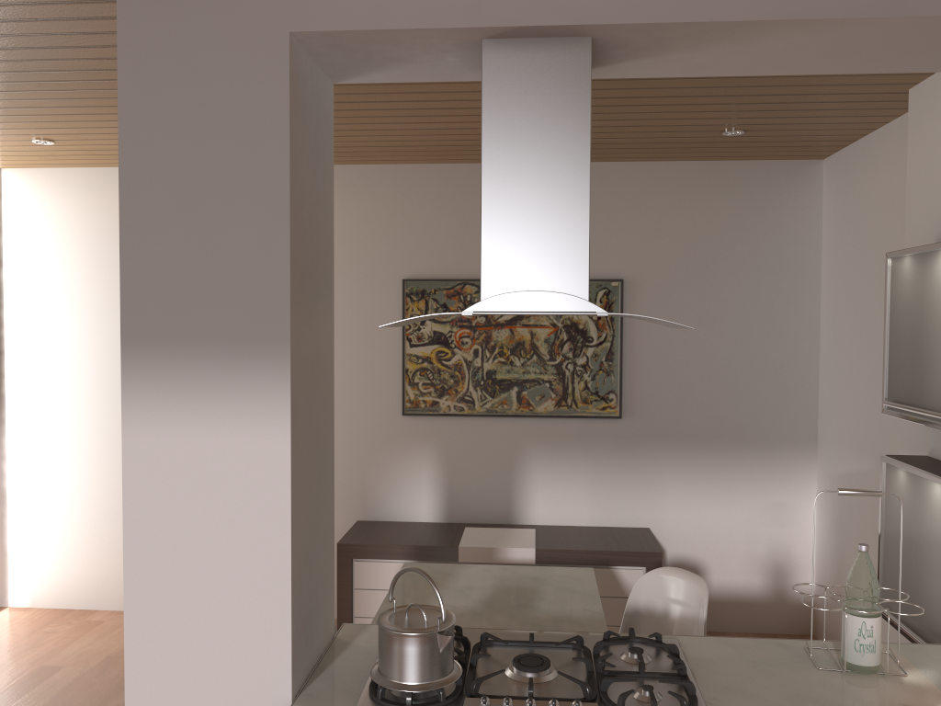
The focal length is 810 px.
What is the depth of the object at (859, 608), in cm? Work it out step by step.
Edge pixels: (863, 543), (859, 672)
Real size ≈ 33.0 cm
Size in the image = √((863 - 859)² + (672 - 543)²) = 129 px
Depth = focal length × real size / size in the image = 810 × 33.0 / 129 = 207.2 cm
